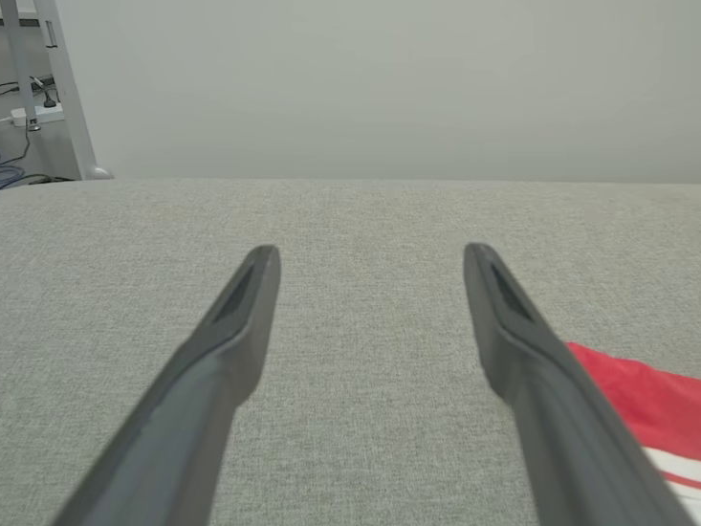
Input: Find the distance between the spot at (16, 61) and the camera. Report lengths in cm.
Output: About 132.4 centimeters
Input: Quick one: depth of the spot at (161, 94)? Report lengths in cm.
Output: About 64.6 centimeters
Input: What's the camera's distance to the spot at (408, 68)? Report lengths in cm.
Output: About 62.0 centimeters
